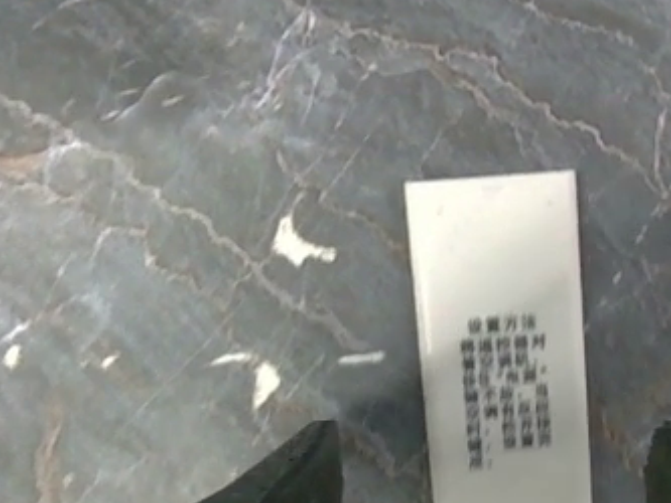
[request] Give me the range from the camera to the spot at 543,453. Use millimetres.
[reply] About 149 millimetres.
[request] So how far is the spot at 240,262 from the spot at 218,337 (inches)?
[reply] It comes to 0.5 inches.
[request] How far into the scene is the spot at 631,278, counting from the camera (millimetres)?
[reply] Close to 149 millimetres.
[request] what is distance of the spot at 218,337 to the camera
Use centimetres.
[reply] Maybe 15.6 centimetres.
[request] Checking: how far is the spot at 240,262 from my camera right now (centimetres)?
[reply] About 15.4 centimetres from the camera.
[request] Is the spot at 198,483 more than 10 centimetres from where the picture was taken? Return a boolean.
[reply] True
